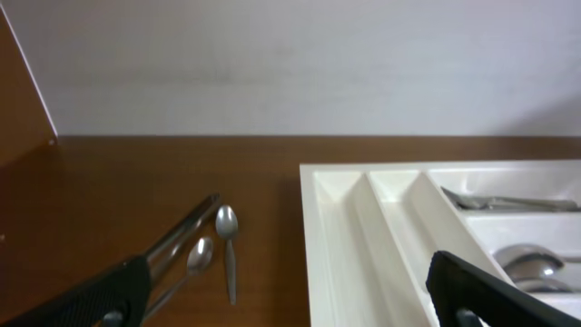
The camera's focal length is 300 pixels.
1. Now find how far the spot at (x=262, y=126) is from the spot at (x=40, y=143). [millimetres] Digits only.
484
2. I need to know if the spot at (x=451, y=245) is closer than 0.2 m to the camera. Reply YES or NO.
NO
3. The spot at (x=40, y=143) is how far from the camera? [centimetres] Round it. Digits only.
63
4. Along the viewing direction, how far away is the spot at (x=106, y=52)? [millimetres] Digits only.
579
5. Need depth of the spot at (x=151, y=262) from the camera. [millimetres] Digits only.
341
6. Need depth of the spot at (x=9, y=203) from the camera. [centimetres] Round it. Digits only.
45
